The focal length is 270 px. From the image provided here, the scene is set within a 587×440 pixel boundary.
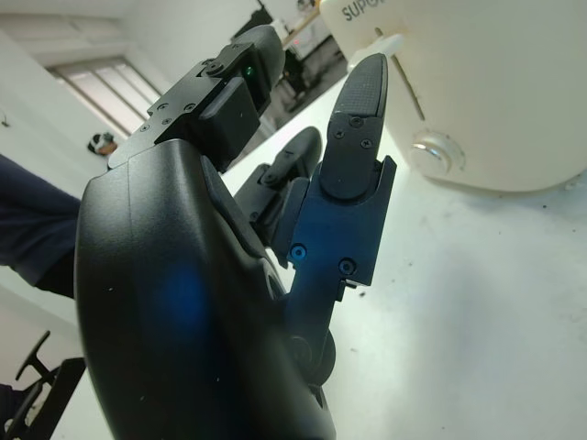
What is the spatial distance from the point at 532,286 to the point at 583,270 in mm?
22

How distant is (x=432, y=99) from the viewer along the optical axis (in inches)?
5.92

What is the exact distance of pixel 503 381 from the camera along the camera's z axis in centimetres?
11.5

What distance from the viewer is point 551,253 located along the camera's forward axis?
0.440 ft

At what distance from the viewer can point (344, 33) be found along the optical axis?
6.34 inches

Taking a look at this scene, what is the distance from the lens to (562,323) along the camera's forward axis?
11.4 cm

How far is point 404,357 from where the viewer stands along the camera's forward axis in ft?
0.48

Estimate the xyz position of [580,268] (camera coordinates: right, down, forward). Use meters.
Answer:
(0.136, 0.026, 0.122)

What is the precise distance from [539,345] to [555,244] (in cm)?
5.3

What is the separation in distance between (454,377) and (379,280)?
7.0 centimetres

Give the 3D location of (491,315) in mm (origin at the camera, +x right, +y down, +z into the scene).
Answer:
(101, 51, 133)

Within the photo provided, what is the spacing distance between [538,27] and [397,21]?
58 millimetres

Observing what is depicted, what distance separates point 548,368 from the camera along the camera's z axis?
0.354ft

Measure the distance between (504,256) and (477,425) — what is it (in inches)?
3.33

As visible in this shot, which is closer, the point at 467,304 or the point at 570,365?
the point at 570,365

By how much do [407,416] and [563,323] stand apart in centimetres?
8.1

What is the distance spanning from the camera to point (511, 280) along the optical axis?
138mm

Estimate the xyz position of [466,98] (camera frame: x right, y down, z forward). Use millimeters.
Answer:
(90, -57, 137)

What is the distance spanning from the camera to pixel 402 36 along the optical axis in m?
0.14

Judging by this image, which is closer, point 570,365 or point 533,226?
point 570,365

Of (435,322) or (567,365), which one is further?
(435,322)
